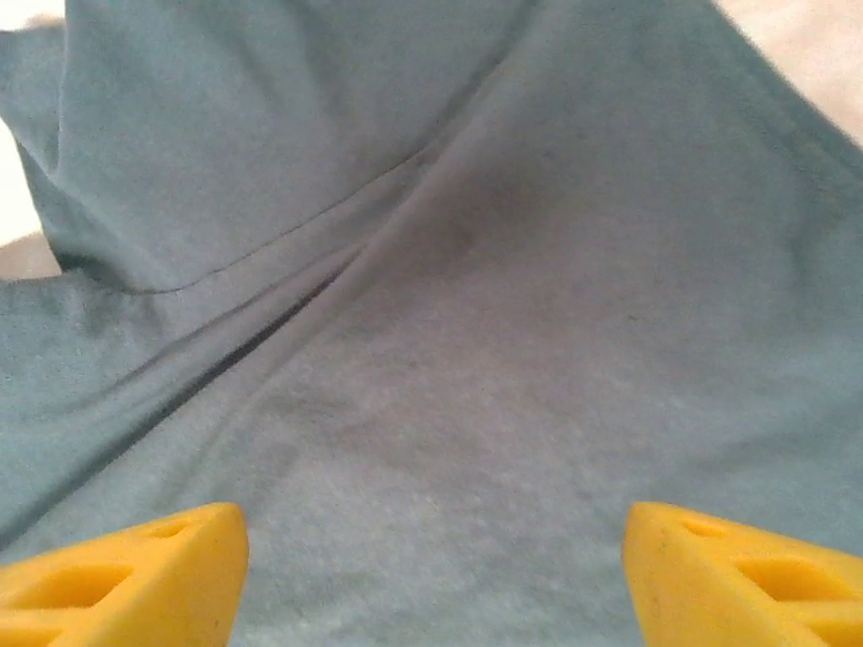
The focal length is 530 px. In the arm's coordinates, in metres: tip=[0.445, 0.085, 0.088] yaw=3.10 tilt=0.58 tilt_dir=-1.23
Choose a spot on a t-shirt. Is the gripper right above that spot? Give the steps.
T-shirt: at (472, 337)
Where the gripper would land: (491, 460)
Offset right in the image: about -0.005 m
Offset up in the image: about 0.040 m
Image right, in the arm's axes = (cos(yaw), sin(yaw)) = (cos(3.10), sin(3.10)) = (-0.999, 0.042)
Image up, in the arm's axes = (-sin(yaw), cos(yaw)) = (-0.042, -0.999)
Move = offset right * image right + offset up * image up = -0.005 * (-0.999, 0.042) + 0.040 * (-0.042, -0.999) = (0.003, -0.040) m
New position = tip + move = (0.445, 0.085) + (0.003, -0.040) = (0.448, 0.045) m
Distance to move = sqrt(0.003^2 + (-0.040)^2) = 0.040 m
Lined up (within 0.02 m)? 0.040 >= 0.02, so no
